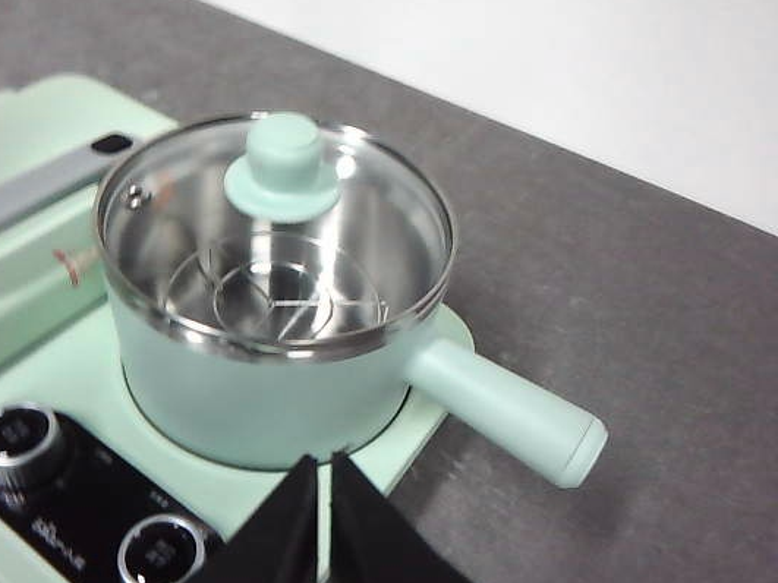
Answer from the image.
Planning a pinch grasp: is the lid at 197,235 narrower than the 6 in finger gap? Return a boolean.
true
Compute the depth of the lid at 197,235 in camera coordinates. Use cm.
31.9 cm
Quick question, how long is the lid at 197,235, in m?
0.151 m
